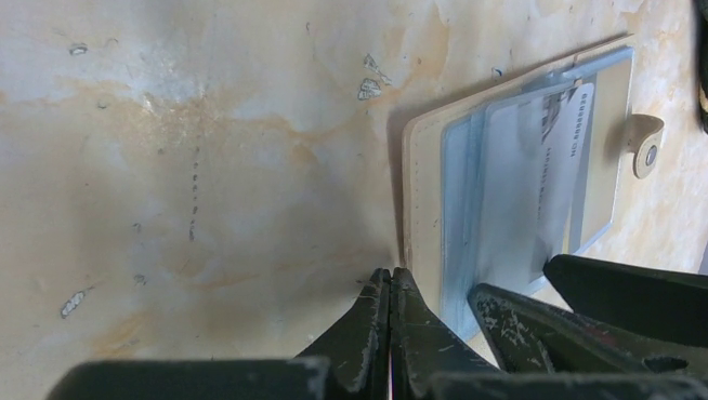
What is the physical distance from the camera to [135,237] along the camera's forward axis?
10.2 cm

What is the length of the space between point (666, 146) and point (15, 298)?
0.338 metres

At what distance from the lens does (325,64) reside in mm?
119

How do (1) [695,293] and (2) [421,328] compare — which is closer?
(2) [421,328]

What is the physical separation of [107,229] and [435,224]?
98 mm

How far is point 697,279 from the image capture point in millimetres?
152

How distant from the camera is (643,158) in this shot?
0.237 meters

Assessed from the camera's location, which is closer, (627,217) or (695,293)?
(695,293)

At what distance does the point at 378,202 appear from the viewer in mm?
143

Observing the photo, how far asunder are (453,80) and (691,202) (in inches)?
12.97

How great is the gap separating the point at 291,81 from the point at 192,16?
0.085ft

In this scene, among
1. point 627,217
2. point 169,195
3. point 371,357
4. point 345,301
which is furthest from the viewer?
point 627,217

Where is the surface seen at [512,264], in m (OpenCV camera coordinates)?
(0.067, 0.027, 0.193)

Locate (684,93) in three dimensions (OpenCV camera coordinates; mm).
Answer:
(213, -69, 286)

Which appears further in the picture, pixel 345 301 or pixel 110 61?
pixel 345 301

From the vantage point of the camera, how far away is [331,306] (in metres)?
0.142

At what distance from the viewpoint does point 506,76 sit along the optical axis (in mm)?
166

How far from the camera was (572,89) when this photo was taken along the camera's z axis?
188 millimetres

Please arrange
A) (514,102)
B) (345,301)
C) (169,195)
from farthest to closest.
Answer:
(514,102) > (345,301) > (169,195)

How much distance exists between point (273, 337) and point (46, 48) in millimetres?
85

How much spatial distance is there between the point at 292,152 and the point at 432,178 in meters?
0.051

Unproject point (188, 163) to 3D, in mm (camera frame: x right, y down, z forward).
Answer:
(-36, -8, 105)

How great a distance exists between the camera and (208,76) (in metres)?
0.103
